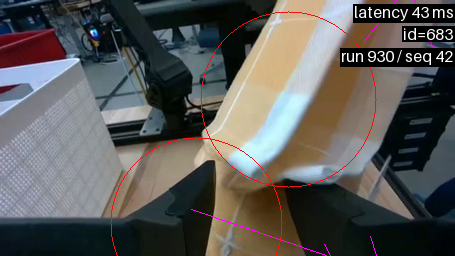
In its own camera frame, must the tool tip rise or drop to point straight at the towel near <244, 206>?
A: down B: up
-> A
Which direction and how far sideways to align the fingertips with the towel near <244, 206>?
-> 3 millimeters left
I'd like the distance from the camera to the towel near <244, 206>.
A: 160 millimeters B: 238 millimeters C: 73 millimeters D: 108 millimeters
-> D
